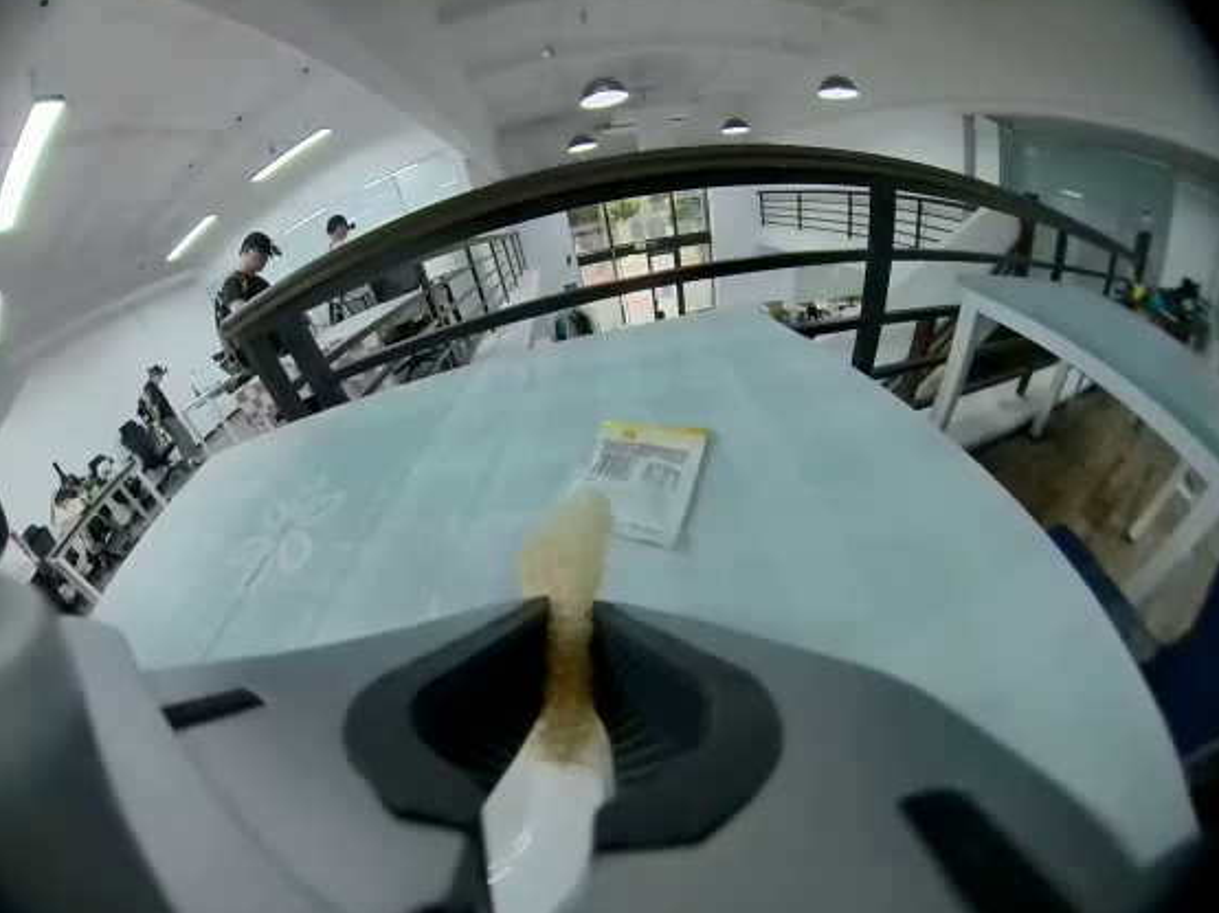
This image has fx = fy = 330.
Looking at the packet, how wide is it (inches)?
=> 3.0
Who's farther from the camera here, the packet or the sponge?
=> packet
